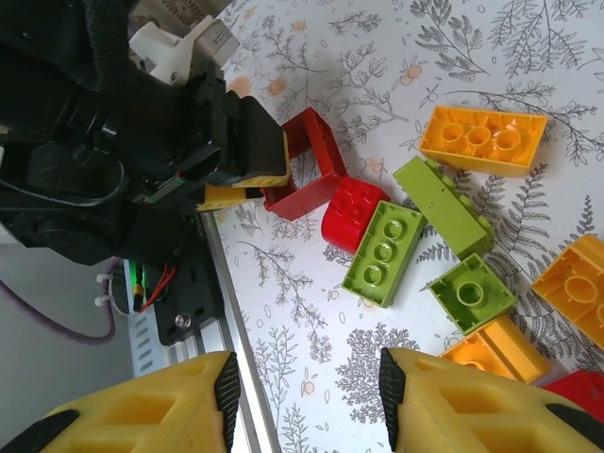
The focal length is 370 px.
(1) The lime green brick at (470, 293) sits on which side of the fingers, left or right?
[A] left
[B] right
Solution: [B]
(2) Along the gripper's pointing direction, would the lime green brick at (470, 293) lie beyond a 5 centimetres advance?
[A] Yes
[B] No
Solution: [A]
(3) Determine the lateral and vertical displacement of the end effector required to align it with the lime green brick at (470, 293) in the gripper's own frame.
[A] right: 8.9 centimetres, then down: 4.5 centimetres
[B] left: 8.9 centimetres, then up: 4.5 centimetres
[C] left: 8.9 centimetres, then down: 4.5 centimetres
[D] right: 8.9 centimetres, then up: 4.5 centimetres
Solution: [A]
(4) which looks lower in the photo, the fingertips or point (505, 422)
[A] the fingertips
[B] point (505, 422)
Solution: [B]
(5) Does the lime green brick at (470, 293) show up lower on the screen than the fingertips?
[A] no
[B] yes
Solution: [A]
